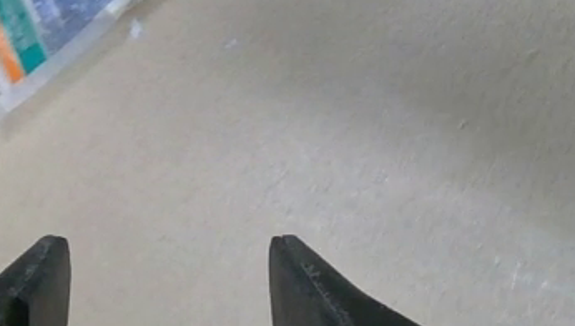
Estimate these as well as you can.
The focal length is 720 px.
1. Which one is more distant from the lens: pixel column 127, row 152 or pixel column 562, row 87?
pixel column 127, row 152
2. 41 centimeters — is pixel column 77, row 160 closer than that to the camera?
yes
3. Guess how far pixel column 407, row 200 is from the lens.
21.5 centimeters
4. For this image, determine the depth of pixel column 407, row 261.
21.9 centimeters
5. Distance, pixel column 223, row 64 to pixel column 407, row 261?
8.3 centimeters
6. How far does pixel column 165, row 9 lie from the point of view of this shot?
23.9 centimeters
